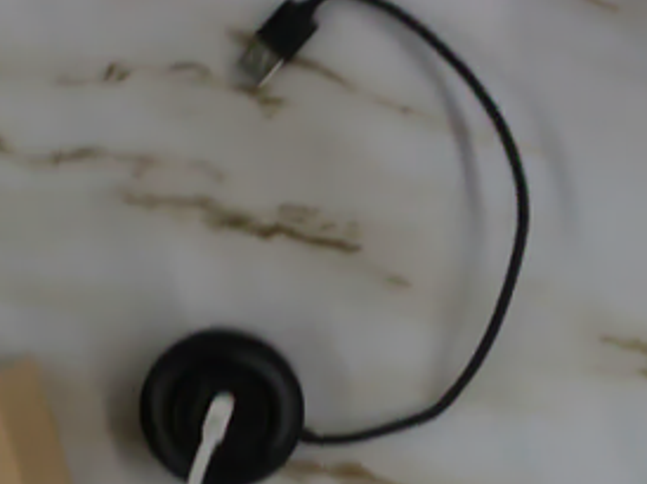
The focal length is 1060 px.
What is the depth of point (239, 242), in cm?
39.1
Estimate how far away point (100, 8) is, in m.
0.385
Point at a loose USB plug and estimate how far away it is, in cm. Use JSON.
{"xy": [270, 38], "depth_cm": 37.7}
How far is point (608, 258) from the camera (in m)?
0.384
